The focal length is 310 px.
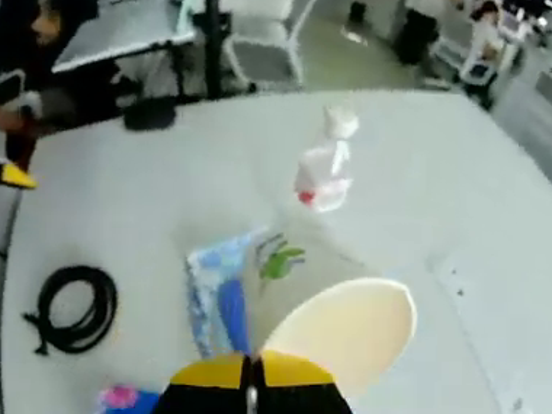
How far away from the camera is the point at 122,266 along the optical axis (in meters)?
0.334

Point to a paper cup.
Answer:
(330,317)

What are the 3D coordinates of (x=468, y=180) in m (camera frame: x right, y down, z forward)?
(0.391, -0.054, 0.536)

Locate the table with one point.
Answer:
(519,237)

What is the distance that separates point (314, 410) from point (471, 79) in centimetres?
313.4

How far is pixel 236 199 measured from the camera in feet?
1.397

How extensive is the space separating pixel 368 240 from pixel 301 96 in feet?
1.231

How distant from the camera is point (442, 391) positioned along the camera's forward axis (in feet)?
0.907

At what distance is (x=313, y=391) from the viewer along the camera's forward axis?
0.079 m

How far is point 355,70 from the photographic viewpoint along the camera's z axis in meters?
2.709

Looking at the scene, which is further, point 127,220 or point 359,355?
point 127,220

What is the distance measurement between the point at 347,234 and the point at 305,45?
3.136 metres

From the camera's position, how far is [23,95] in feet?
2.694

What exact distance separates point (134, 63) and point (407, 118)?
1.658 meters

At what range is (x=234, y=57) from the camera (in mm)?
1361

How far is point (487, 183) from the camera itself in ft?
1.777

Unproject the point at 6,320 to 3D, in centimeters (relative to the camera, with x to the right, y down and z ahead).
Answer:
(-32.9, 14.1, 25.1)

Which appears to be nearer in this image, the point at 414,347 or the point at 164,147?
the point at 414,347

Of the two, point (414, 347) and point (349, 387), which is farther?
point (414, 347)
